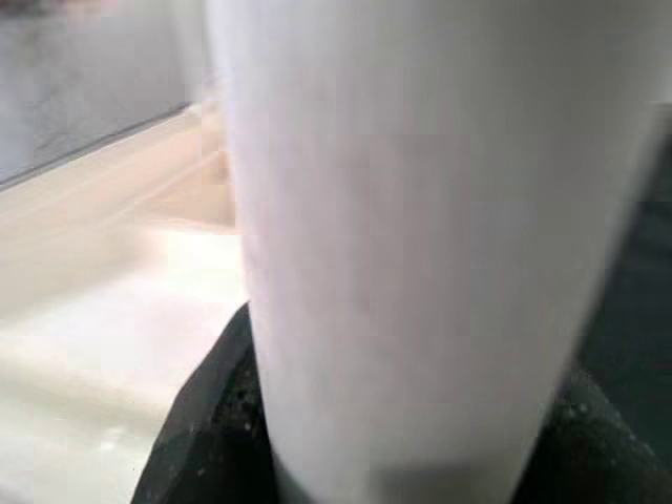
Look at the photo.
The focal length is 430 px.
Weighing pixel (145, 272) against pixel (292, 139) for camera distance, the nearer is pixel (292, 139).
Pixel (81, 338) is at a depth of twenty centimetres.
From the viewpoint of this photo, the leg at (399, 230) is five centimetres away.
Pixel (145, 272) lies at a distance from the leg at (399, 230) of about twenty-three centimetres.
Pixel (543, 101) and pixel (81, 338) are twenty-two centimetres apart.
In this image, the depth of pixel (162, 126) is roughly thirty-nine centimetres.
